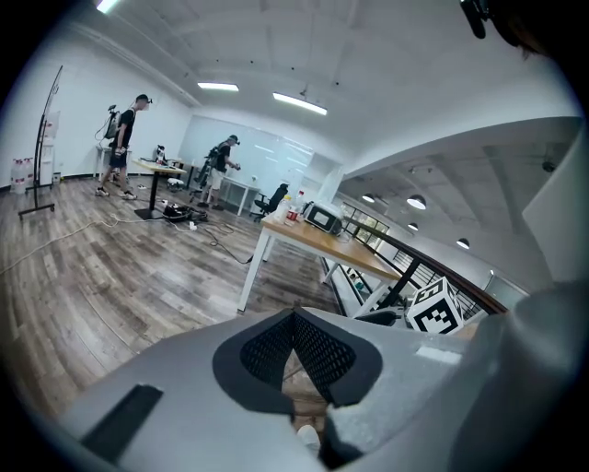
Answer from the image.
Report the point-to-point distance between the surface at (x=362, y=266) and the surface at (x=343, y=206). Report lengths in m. about 5.98 meters
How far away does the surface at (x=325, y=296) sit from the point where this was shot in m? about 1.70 meters
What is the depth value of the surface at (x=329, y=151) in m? about 3.66 meters
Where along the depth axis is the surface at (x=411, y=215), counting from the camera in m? about 5.70 meters
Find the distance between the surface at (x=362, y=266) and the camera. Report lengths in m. about 0.83 meters
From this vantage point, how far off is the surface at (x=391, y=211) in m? about 5.78 meters
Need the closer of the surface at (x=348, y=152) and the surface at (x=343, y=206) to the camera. the surface at (x=348, y=152)
